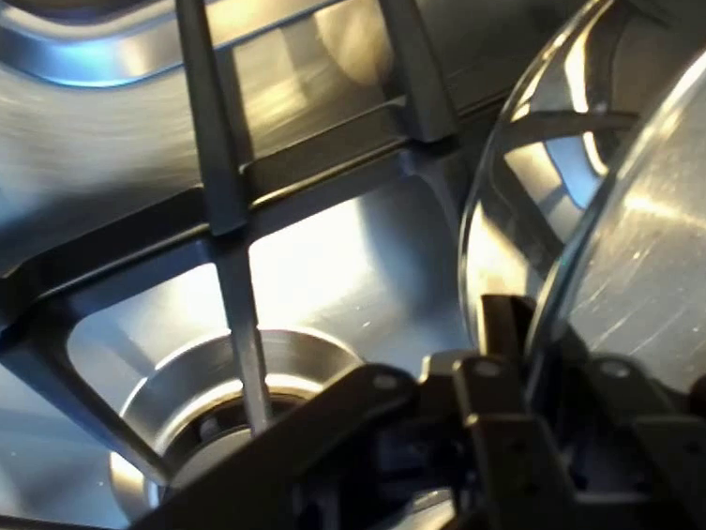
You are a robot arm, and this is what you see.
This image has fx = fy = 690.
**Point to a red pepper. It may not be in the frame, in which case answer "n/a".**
n/a

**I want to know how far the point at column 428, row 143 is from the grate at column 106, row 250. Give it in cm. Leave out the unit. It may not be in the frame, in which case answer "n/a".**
11.4

